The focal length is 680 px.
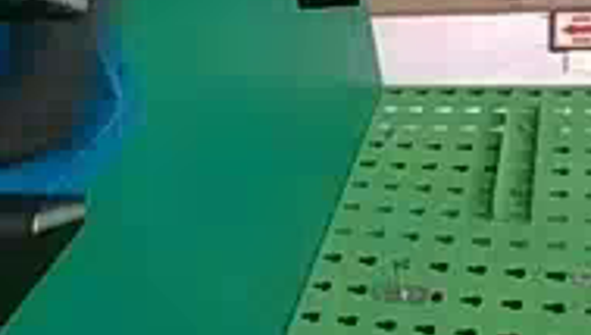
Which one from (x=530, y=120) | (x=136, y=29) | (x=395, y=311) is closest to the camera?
(x=136, y=29)

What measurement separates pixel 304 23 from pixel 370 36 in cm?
27.7

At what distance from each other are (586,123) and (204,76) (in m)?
0.652

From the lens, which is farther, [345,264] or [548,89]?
[548,89]

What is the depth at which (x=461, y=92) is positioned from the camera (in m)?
1.182

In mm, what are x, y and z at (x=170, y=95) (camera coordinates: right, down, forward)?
(-115, -69, 644)

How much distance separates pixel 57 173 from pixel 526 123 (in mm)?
871

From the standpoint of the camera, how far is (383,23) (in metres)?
1.701

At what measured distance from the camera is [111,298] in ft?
1.872

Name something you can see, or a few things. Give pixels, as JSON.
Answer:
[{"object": "nut", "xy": [70, 73]}]

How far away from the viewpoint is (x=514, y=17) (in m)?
1.584

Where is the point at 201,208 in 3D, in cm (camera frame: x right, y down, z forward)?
(-9.1, 3.9, 69.0)

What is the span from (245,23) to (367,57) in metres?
0.431

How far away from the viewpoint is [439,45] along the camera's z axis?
1.559m

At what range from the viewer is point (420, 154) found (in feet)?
3.531

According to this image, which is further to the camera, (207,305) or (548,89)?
(548,89)

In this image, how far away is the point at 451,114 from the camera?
44.88 inches

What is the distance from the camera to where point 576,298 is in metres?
0.803
